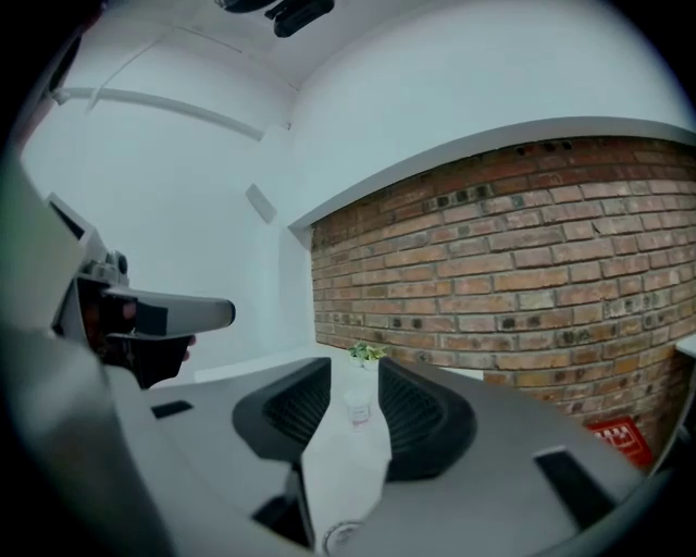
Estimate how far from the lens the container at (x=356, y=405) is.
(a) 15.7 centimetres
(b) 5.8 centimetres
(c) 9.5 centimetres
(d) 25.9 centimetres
d

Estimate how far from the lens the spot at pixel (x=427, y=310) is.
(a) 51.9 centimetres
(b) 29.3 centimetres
a

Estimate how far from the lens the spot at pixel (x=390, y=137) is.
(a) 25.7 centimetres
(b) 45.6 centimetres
b

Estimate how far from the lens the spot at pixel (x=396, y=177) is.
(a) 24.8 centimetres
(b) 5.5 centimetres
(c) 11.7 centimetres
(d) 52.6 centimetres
d

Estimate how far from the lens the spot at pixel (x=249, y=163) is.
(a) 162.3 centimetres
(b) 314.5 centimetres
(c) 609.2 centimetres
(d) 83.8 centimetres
d

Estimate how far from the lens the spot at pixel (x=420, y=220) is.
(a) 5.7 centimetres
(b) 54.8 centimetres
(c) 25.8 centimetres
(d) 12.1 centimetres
b

